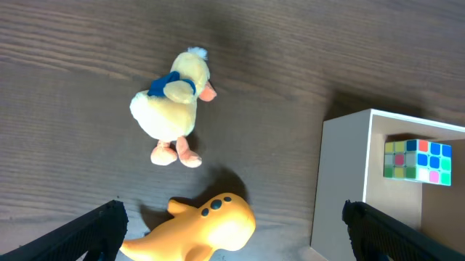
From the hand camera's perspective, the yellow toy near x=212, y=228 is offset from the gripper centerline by 13.7 cm down.
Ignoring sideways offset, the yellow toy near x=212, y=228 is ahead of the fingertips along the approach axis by 11.4 cm.
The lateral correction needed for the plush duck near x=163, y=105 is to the left.
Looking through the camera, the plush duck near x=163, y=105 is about 26.3 cm away.
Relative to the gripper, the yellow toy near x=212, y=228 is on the left.
